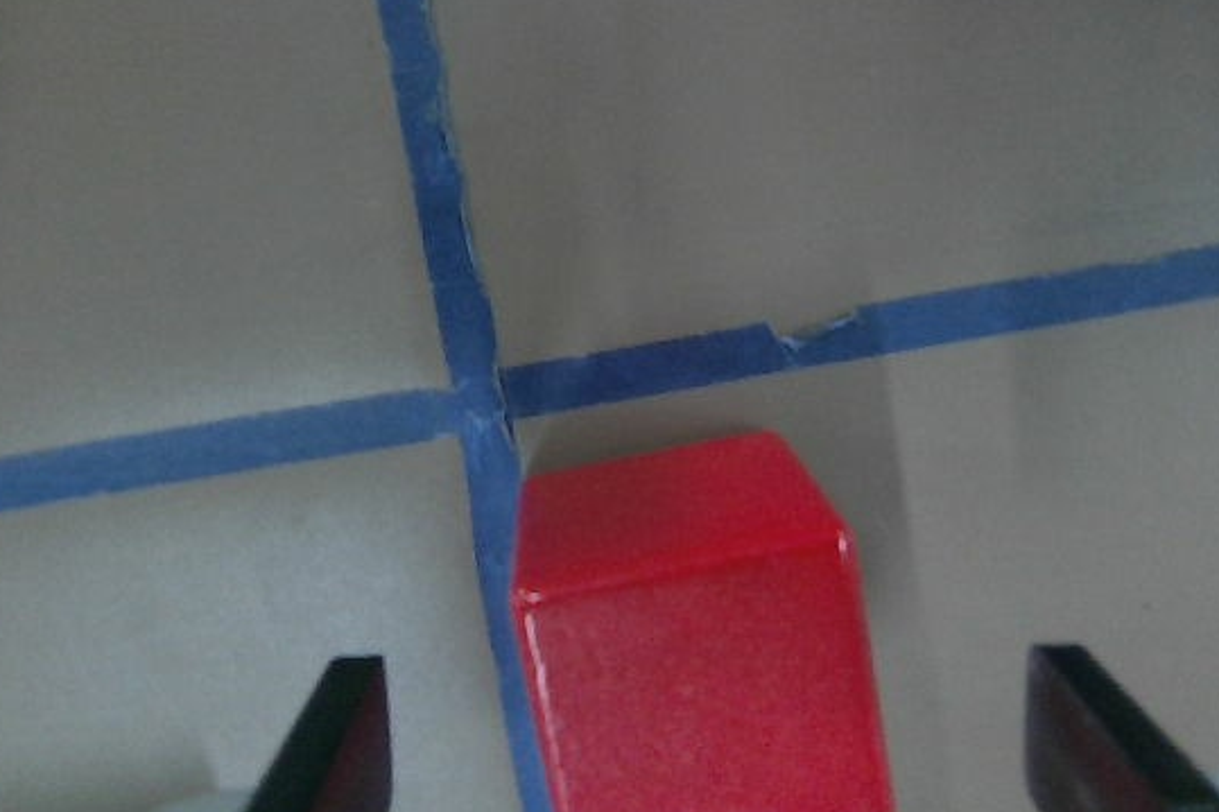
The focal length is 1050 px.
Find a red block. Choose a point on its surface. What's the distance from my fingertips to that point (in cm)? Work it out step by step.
Where the fingertips would meet: at (701, 679), depth ≈ 16.0 cm
Red block: at (690, 605), depth ≈ 14.8 cm
Forward = object depth - fingertip depth = 14.8 - 16.0 = -1.2 cm
Right of the fingertips ≈ -0.2 cm
Down from the fingertips ≈ -1.5 cm
Straight-line distance = sqrt(forward^2 + right^2 + down^2) = sqrt((-1.2)^2 + (-0.2)^2 + (-1.5)^2) = 1.9 cm
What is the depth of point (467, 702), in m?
0.199
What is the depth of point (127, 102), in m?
0.179
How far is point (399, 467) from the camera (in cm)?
19.1
